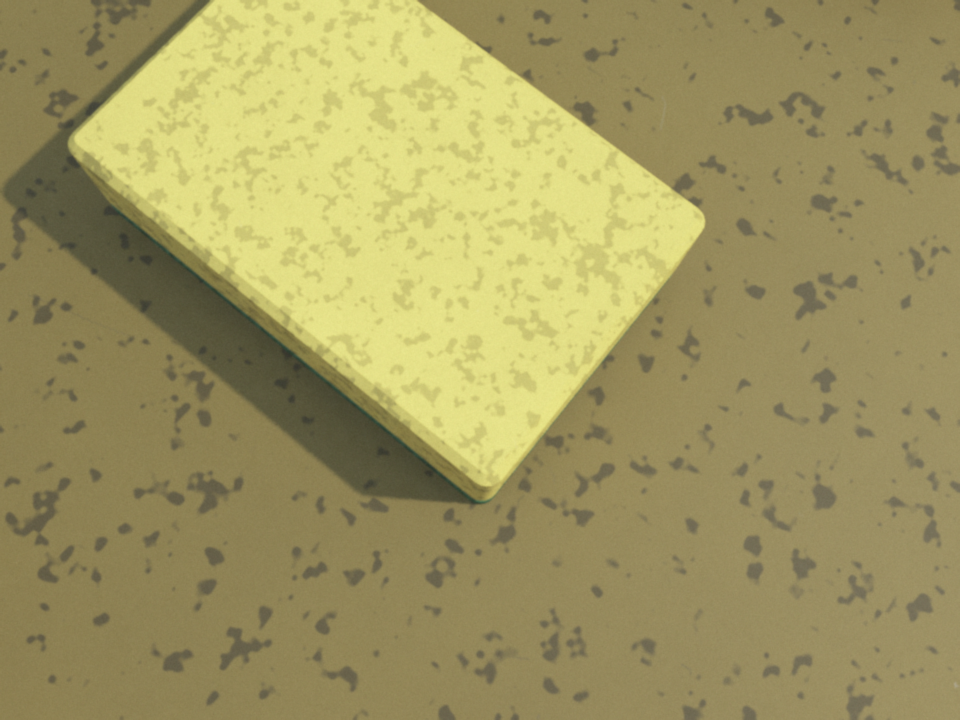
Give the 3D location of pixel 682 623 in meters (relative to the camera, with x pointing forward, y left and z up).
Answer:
(0.208, -0.043, -0.056)

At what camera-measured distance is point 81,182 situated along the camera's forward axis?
0.748 ft

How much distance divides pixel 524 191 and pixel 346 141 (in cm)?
3.8

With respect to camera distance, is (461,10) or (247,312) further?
(461,10)

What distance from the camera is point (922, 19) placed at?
24.9 cm

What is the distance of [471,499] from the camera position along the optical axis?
0.208m

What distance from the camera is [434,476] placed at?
0.214 meters

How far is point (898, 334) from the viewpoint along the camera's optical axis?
0.745 ft

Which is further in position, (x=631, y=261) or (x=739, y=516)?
(x=739, y=516)

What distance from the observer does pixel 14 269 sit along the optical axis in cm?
22.2

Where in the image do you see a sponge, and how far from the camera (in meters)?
[392, 216], 0.194 meters

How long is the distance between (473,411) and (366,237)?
4.1cm

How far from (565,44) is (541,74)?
0.011 metres

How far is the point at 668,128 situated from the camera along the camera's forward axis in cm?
23.8

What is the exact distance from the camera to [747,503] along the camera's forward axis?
21.5cm

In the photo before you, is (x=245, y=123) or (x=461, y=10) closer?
(x=245, y=123)

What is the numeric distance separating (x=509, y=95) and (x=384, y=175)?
0.031m

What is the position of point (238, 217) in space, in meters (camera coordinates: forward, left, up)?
(0.192, 0.048, 0.028)
